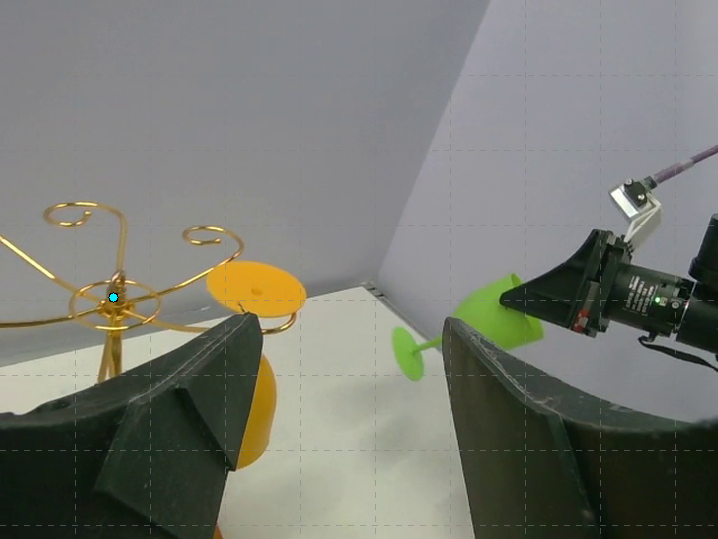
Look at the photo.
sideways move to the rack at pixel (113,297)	17 cm to the left.
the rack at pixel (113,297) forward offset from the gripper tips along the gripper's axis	9 cm.
